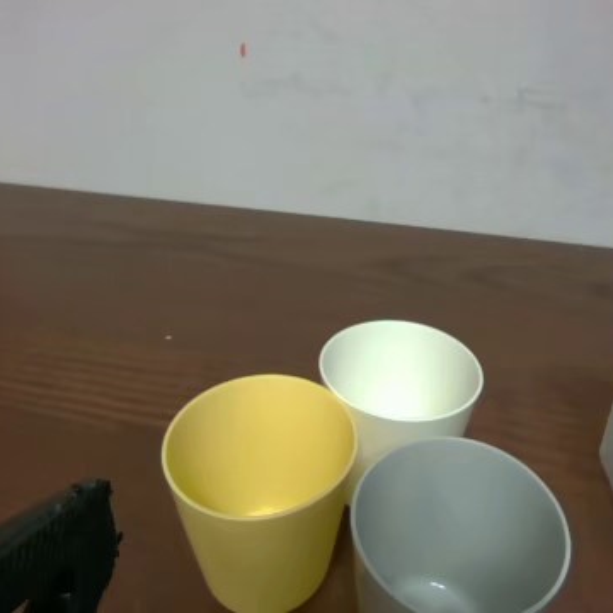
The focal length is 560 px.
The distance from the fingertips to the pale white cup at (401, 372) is 0.208 metres.
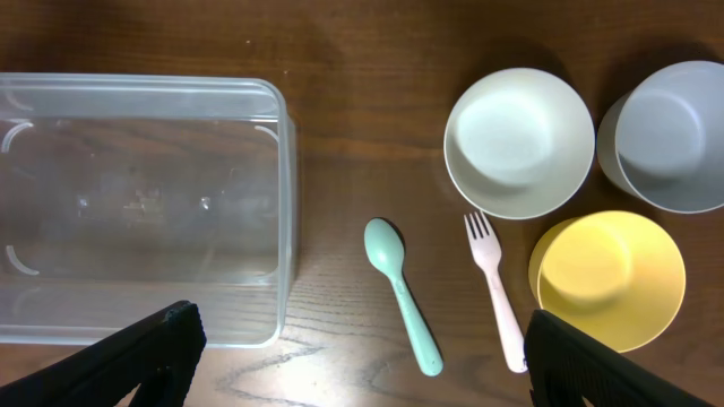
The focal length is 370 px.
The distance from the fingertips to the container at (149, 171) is 0.324 metres.
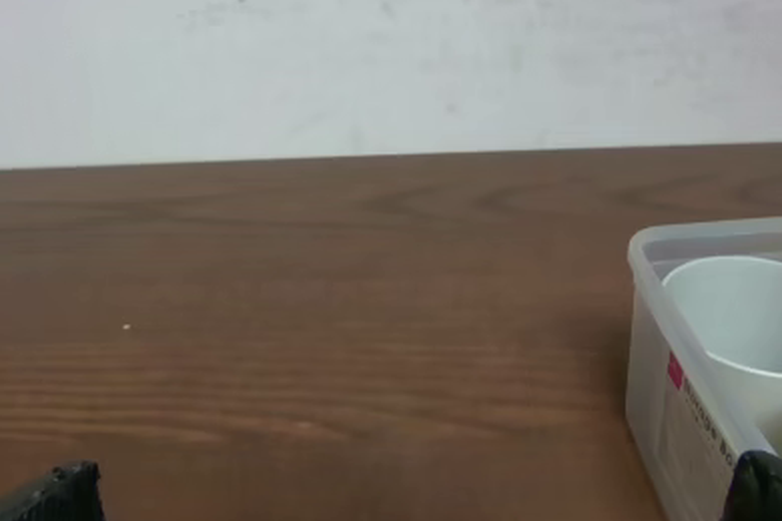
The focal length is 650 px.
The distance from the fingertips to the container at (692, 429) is 0.162 metres.
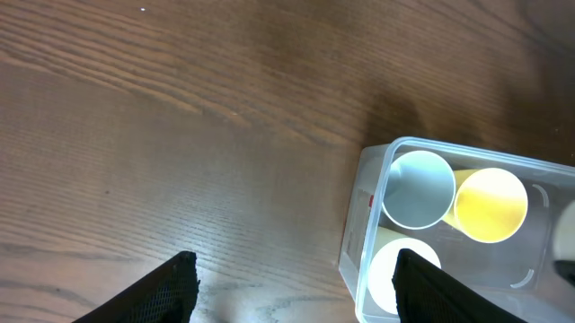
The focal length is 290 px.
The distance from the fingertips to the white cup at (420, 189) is 0.272 metres.
